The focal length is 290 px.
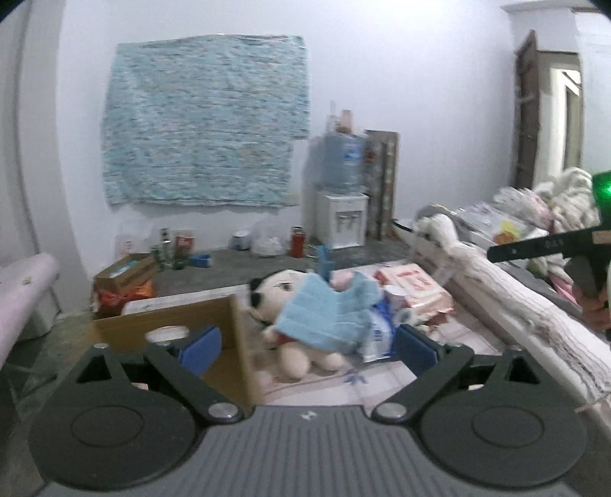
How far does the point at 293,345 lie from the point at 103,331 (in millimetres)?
360

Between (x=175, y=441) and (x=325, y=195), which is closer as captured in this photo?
(x=175, y=441)

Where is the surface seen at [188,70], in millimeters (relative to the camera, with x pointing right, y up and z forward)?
(-745, 1194, 1373)

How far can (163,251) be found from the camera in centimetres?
171.1

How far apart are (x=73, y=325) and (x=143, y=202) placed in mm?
914

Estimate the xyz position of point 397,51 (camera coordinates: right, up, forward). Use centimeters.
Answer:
(67.4, 156.8, 163.1)

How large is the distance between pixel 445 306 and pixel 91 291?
1.59 meters

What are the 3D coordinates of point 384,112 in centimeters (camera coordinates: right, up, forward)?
(56.1, 108.1, 182.4)

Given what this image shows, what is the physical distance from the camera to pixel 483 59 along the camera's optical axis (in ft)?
5.70

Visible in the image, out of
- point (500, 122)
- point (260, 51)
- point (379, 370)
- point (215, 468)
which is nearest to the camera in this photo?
point (215, 468)

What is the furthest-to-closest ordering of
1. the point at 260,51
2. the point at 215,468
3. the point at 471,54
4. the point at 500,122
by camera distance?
the point at 500,122 > the point at 471,54 > the point at 260,51 > the point at 215,468

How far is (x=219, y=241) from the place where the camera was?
1939mm

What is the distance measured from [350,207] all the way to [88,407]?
185.2cm

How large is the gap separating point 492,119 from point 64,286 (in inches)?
138.94

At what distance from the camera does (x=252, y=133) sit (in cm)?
167.9

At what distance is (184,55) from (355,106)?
1216 millimetres

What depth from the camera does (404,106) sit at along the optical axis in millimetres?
1833

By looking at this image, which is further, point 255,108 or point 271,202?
point 271,202

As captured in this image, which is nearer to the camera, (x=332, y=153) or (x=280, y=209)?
(x=332, y=153)

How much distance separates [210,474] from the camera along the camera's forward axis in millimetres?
39

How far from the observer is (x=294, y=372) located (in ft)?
1.42

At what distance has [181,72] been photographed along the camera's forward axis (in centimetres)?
136.5

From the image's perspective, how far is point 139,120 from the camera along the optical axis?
1.40 meters
